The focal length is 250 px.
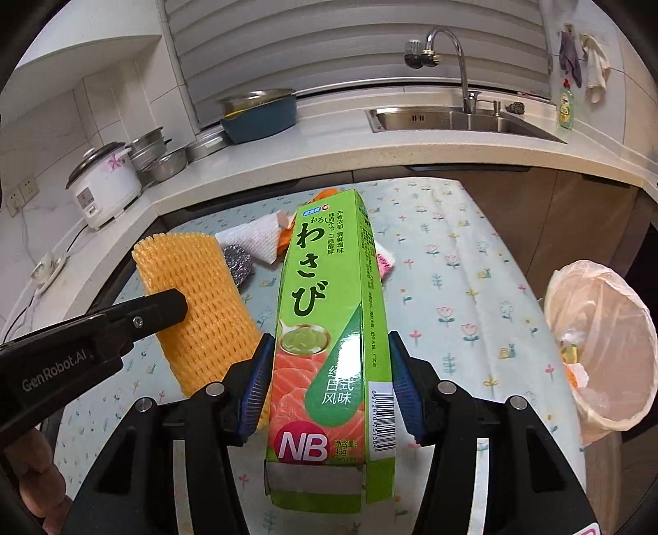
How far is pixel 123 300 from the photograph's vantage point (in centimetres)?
37.3

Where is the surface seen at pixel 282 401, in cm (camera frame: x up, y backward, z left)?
(-5.0, -9.2, 1.9)

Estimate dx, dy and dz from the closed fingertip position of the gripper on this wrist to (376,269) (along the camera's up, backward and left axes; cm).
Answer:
(4.0, -0.2, -2.3)

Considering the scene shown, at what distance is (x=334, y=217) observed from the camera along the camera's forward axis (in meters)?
0.142

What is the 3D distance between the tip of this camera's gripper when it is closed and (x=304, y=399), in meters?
0.041

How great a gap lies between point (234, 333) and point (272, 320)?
0.388 ft

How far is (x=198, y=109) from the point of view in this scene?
854mm

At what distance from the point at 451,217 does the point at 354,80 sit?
819 mm

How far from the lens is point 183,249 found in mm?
139

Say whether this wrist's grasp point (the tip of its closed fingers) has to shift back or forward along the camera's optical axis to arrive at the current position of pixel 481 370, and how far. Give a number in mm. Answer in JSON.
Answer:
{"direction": "forward", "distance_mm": 46}

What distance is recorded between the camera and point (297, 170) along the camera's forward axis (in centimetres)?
46.1

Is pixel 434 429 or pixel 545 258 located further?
pixel 545 258

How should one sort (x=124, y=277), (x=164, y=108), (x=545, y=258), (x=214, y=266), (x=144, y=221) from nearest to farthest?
1. (x=214, y=266)
2. (x=124, y=277)
3. (x=144, y=221)
4. (x=545, y=258)
5. (x=164, y=108)

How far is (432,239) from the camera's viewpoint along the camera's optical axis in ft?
0.996

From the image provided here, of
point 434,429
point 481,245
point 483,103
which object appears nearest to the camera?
point 434,429

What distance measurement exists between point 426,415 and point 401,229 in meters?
0.290

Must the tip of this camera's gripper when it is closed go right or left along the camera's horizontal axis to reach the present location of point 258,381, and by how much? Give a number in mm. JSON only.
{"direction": "left", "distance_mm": 29}

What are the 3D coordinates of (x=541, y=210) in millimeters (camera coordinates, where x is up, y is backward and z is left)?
(167, -463, -532)

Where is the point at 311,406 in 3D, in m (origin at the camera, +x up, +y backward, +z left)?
(-0.050, -0.089, 0.007)

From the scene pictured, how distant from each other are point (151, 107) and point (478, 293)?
1.390 meters

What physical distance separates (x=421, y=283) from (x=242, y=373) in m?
0.215

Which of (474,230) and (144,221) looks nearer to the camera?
(474,230)

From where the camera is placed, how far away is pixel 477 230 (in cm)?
29.9

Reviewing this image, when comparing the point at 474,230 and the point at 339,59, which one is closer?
the point at 474,230

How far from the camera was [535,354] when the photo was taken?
16.6 cm

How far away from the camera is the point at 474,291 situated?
0.234 metres

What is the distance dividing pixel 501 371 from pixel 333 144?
1.598 ft
